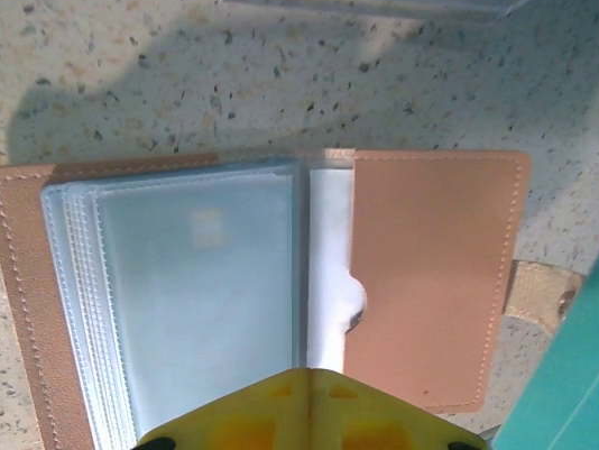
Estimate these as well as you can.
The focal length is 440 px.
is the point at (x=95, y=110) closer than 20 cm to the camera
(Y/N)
Y
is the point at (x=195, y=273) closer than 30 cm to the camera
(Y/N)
Y
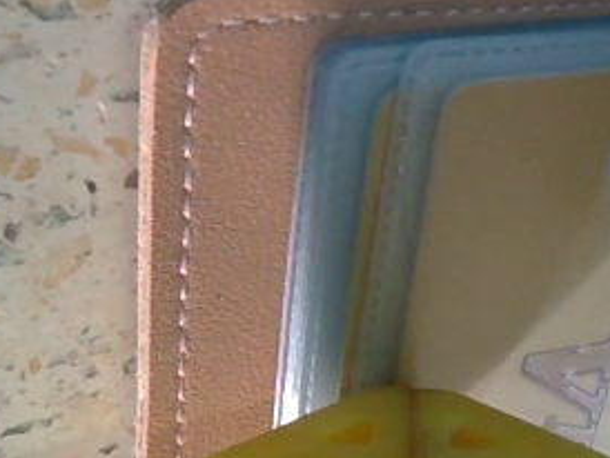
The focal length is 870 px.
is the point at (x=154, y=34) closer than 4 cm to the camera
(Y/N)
N
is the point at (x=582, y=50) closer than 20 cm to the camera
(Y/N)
Y
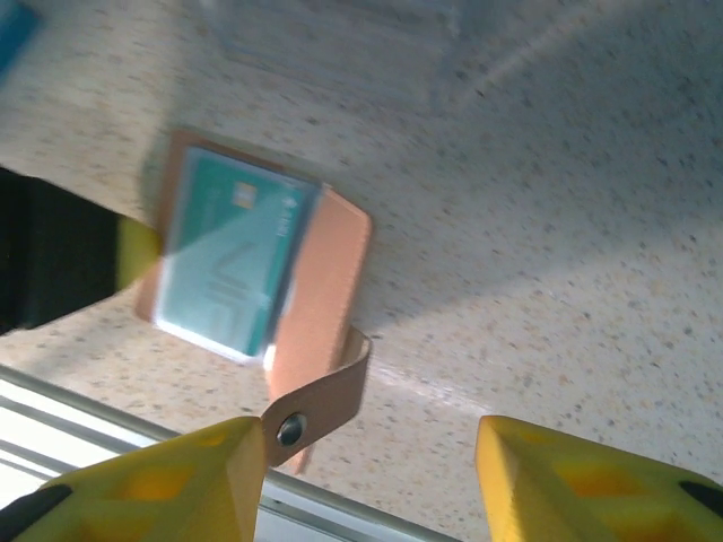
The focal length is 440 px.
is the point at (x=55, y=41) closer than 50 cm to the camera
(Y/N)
Y
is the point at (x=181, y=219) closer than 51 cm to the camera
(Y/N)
Y
